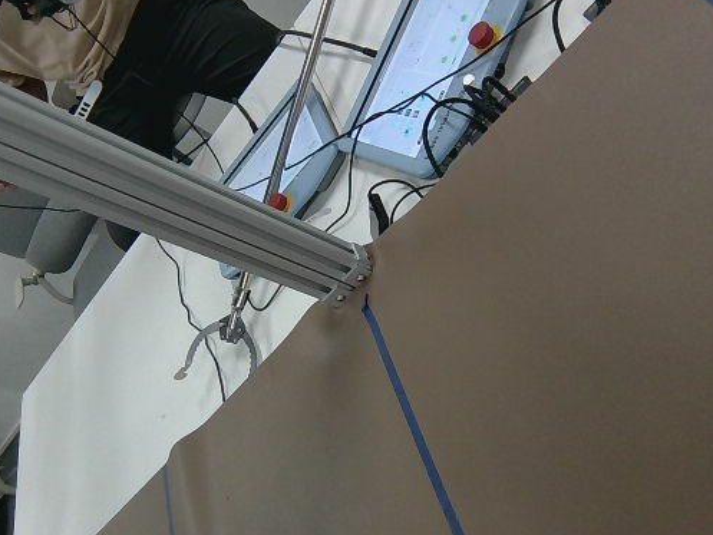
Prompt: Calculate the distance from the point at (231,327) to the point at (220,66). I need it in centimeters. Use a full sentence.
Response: The segment joining the point at (231,327) and the point at (220,66) has a length of 79.6 cm.

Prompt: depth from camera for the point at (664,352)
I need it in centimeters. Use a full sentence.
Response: The range from the camera to the point at (664,352) is 44.4 cm.

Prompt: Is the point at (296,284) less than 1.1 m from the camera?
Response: Yes.

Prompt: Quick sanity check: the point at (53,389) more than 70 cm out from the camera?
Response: Yes.

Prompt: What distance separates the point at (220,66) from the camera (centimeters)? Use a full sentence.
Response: The distance from the camera to the point at (220,66) is 154.5 cm.

